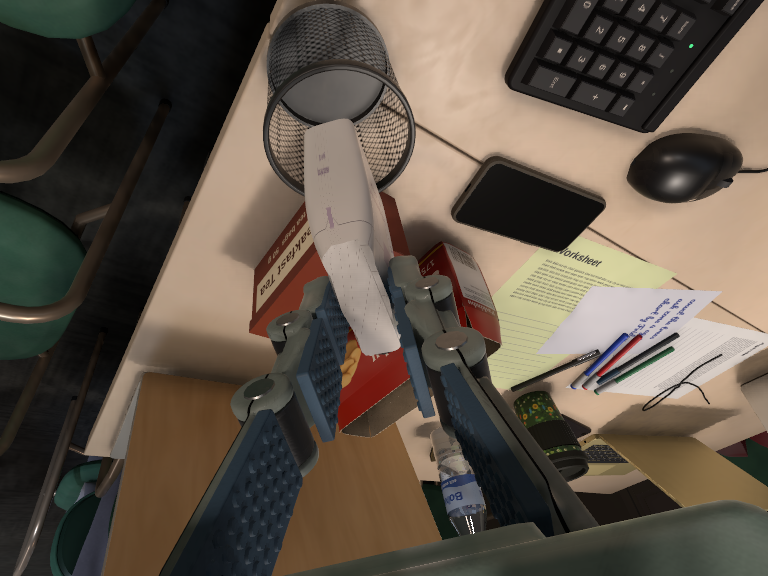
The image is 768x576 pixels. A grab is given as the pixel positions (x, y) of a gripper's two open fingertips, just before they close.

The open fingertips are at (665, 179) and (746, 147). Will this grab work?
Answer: No

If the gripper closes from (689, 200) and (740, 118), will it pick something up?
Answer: Yes

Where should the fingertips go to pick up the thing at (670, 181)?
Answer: [[646, 200], [695, 123]]

